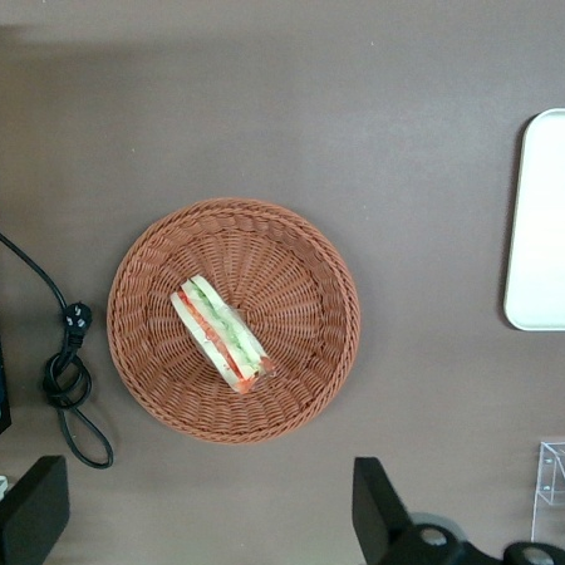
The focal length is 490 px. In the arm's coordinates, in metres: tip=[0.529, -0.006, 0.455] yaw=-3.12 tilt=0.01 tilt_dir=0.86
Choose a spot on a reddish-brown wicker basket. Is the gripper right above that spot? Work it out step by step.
Reddish-brown wicker basket: at (270, 264)
Spot straight below the gripper: (241, 287)
Offset right in the image ≈ 0.035 m
Offset up in the image ≈ 0.028 m
Image right, in the arm's axes = (cos(yaw), sin(yaw)) = (cos(-3.12), sin(-3.12)) = (-1.000, -0.022)
Image up, in the arm's axes = (-sin(yaw), cos(yaw)) = (0.022, -1.000)
Move = offset right × image right + offset up × image up = 0.035 × (-1.000, -0.022) + 0.028 × (0.022, -1.000) = (-0.034, -0.029) m
Goal = tip + move = (0.529, -0.006) + (-0.034, -0.029) = (0.495, -0.035) m
Length of the move = √((-0.034)² + (-0.029)²) = 0.045 m
Lined up (within 0.02 m)? 0.045 ≥ 0.02, so no
